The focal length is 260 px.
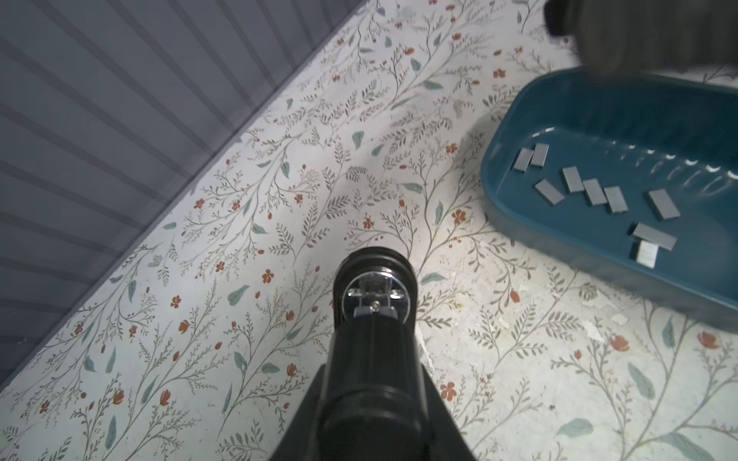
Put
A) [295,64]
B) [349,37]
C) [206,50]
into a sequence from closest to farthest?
[206,50], [349,37], [295,64]

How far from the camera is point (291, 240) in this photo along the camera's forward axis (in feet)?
1.12

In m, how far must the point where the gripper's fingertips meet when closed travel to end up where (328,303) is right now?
0.21

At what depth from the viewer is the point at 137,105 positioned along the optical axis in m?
0.38

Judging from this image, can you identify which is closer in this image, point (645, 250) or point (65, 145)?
point (645, 250)

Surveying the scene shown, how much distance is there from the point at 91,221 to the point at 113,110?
6.55 inches

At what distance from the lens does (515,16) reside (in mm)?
387

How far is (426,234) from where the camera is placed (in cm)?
29.4

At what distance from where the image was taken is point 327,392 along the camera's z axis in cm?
6.5

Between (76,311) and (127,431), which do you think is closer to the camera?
(127,431)

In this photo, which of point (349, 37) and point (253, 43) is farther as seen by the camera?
point (349, 37)

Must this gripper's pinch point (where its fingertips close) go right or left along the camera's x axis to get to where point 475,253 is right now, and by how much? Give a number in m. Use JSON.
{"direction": "right", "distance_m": 0.112}

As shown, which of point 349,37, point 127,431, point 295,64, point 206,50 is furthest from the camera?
point 295,64

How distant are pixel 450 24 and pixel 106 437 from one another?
2.330 feet

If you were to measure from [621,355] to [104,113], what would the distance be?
636 millimetres

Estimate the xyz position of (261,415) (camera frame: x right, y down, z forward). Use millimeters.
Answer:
(-112, 179, 268)

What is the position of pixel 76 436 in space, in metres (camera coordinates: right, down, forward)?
(-0.360, 0.236, 0.317)

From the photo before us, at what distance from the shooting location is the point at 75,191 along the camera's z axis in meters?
0.37

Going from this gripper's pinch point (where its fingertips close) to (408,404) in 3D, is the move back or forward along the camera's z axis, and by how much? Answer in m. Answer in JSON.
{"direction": "back", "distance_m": 0.035}

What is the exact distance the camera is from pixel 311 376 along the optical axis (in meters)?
0.27

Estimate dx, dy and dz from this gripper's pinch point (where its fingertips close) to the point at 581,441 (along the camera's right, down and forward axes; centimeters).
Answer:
(16.2, 9.9, 10.2)

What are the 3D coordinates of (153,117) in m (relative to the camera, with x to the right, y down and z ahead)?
(-0.331, -0.161, 0.396)

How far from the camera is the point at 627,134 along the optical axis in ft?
0.85

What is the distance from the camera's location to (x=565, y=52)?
337 millimetres

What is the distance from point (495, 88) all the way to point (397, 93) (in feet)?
0.44

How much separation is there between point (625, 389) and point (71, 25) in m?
0.65

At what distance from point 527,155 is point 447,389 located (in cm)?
24.2
